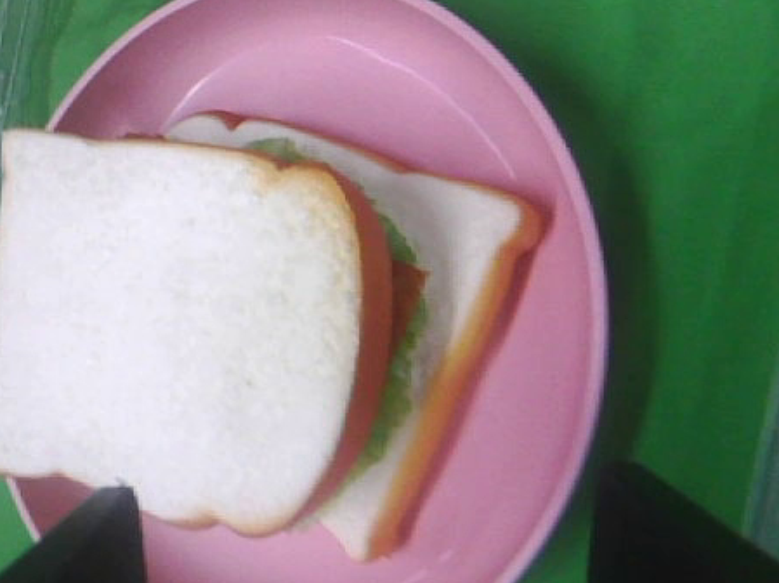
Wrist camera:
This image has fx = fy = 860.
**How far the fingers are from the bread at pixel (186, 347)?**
roughly 12.5 cm

